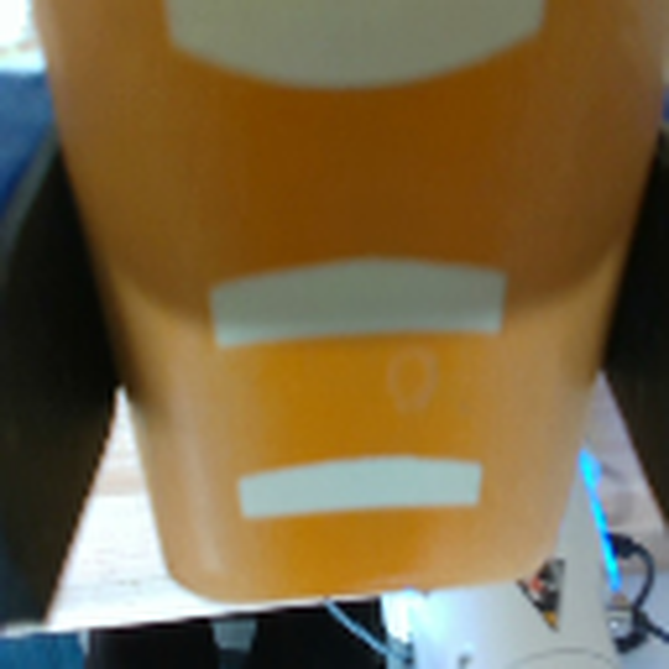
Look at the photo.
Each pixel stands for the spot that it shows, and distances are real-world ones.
Measured point to point, the point at [629, 577] and the point at [582, 587] are 0.169 m apart.
The point at [629, 577] is at a depth of 0.543 m.
In camera coordinates, the point at [582, 587] has a depth of 0.406 m.
